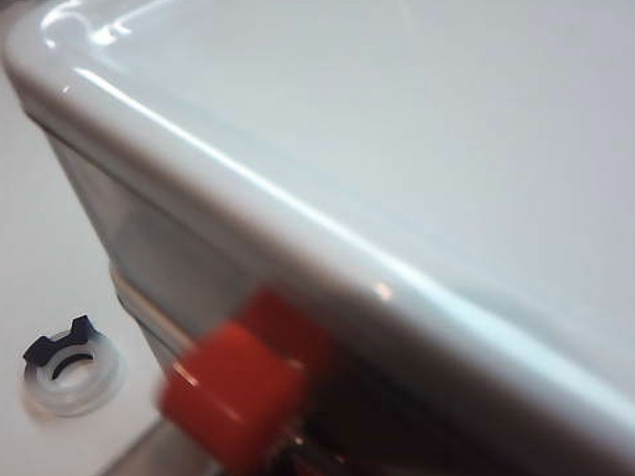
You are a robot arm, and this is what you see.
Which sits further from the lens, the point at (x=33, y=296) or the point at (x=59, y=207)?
the point at (x=59, y=207)
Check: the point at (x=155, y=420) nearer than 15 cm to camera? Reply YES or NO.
NO
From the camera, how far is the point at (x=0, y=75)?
approx. 61.1 cm
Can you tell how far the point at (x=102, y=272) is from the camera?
approx. 39.8 cm
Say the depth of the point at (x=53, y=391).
approx. 33.3 cm
